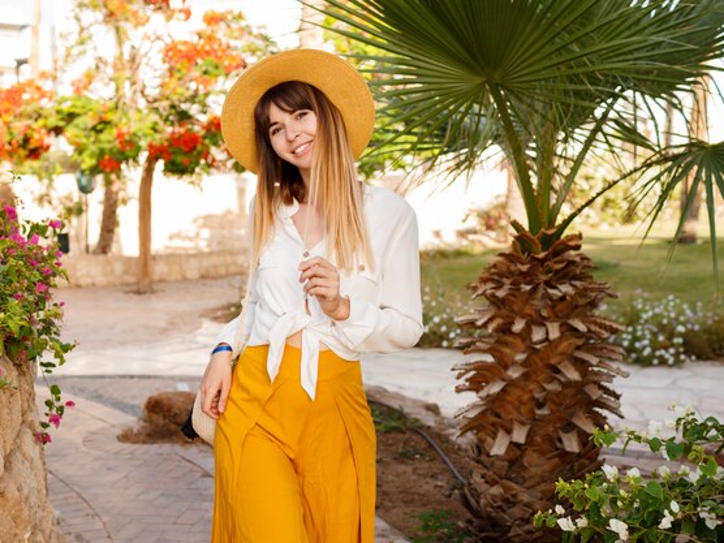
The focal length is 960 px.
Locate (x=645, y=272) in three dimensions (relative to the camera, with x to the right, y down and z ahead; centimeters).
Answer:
(433, 2, 1462)

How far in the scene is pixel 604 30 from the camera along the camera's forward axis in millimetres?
3481

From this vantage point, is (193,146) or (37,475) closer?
(37,475)

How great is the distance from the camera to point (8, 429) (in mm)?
2734

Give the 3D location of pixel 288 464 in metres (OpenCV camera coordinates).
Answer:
(-0.18, 0.48, 2.38)

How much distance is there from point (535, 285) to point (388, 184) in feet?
53.3

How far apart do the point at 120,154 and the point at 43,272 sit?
9729mm

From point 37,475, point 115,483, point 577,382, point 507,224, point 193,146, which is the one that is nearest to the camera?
point 37,475

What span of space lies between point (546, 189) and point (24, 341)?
7.19ft

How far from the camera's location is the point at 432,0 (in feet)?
10.2

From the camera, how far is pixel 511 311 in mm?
4128

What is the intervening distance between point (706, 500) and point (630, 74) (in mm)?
1844

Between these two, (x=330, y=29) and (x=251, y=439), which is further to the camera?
(x=330, y=29)

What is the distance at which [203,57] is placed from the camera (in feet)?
41.6

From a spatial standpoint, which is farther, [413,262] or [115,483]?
[115,483]

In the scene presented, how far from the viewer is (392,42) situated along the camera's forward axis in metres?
3.57

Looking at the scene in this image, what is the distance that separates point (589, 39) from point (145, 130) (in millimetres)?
9674

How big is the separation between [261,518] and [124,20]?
494 inches

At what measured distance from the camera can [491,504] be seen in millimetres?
4211

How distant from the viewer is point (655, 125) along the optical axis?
3669 millimetres

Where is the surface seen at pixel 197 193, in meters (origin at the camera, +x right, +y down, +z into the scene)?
(-3.25, -1.54, 19.00)

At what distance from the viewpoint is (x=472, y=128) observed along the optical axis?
182 inches

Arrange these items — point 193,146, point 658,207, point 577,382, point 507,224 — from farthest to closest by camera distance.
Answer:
1. point 507,224
2. point 193,146
3. point 577,382
4. point 658,207
